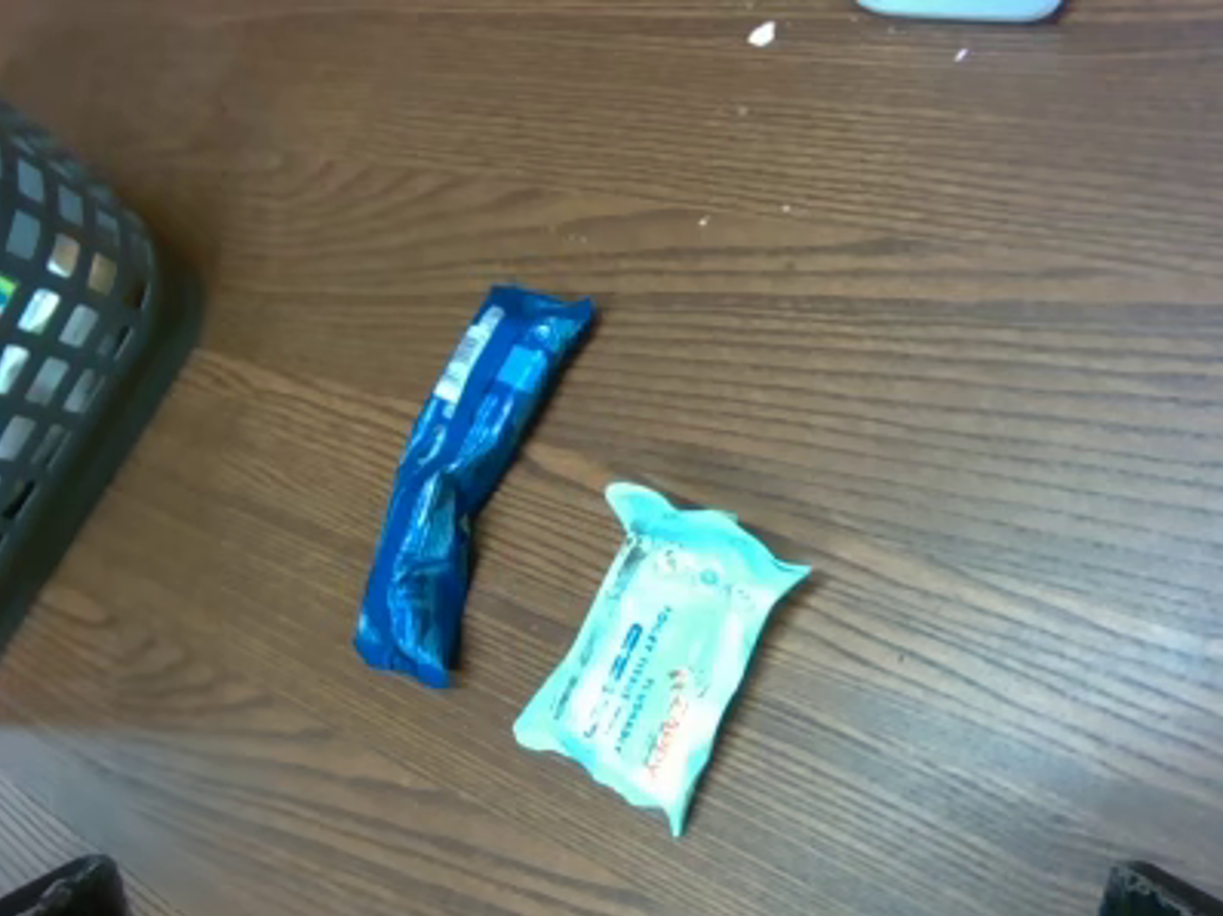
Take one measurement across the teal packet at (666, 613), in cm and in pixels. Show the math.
Actual span ~ 11.5 cm
Edges: (590, 771), (717, 511)
Span in pixels = sqrt((717 - 590)**2 + (771 - 511)**2) = 289 px
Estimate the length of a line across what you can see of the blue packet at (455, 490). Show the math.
Actual span ~ 18.4 cm
Edges: (386, 668), (533, 293)
Span in pixels = sqrt((533 - 386)**2 + (668 - 293)**2) = 403 px
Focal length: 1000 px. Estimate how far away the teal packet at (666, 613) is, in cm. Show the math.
Depth = focal length * actual span / span in pixels = 1000 * 11.5 / 289 = 39.8 cm
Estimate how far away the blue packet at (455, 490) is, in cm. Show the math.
Depth = focal length * actual span / span in pixels = 1000 * 18.4 / 403 = 45.7 cm
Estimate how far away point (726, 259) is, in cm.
43.5
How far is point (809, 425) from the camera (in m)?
0.405
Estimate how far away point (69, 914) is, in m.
0.085
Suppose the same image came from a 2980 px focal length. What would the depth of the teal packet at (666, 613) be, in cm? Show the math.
Depth = focal length * actual span / span in pixels = 2980 * 11.5 / 289 = 118.6 cm
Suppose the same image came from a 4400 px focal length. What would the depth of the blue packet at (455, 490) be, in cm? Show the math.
Depth = focal length * actual span / span in pixels = 4400 * 18.4 / 403 = 200.9 cm
